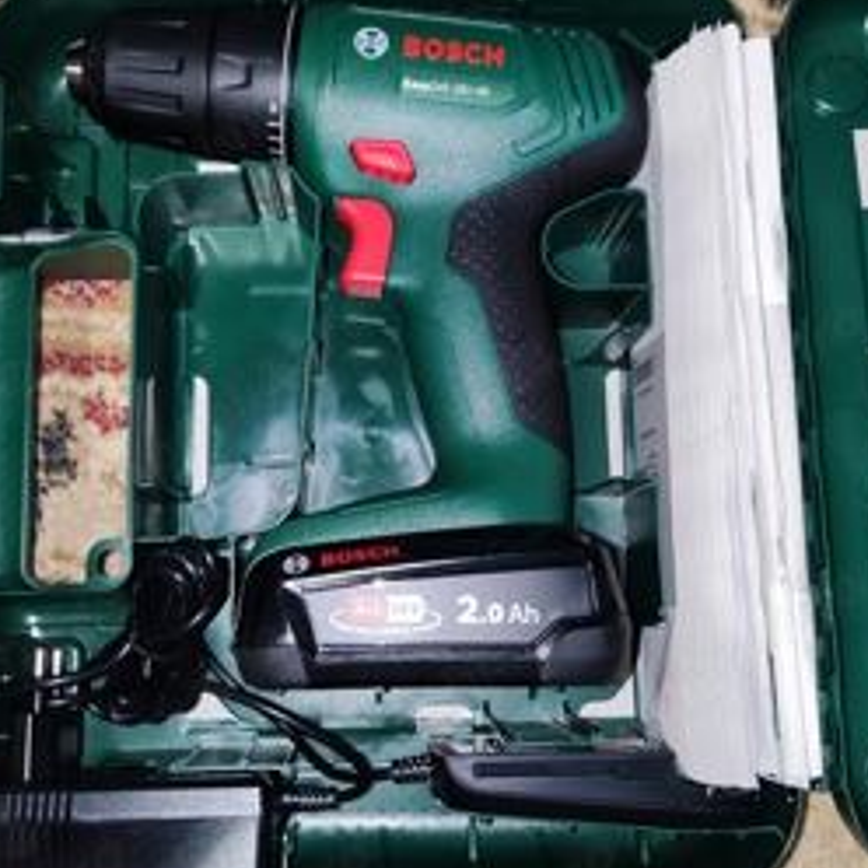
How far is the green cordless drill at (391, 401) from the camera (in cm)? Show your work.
Endpoints: (339, 6), (339, 689)
Physical span ~ 21.4 cm
Apparent span = 689 - 6 = 683 px
Focal length ~ 1050 px
Depth = focal length * physical span / apparent span = 1050 * 21.4 / 683 = 32.9 cm
